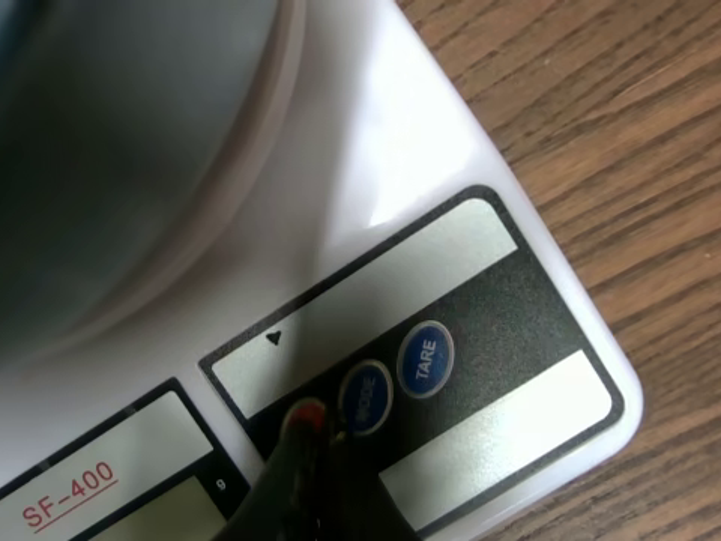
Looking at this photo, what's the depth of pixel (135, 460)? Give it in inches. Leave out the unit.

3.9

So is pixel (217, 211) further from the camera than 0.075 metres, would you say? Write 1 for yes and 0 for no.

1

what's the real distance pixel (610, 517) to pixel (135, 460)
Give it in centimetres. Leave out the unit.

10.7

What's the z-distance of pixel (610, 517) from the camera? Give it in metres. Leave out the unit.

0.115

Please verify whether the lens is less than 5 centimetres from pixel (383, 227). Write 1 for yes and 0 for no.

0

